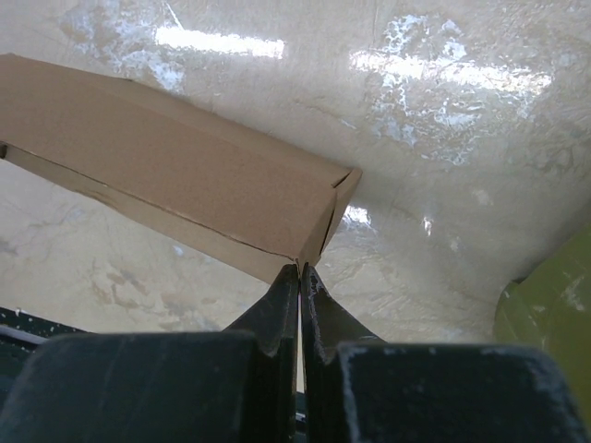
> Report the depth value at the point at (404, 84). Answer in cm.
22.3
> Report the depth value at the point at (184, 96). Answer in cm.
25.6
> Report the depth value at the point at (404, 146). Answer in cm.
23.4
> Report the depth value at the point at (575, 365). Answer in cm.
15.5
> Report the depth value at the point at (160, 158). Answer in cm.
15.0
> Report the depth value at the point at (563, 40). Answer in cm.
19.8
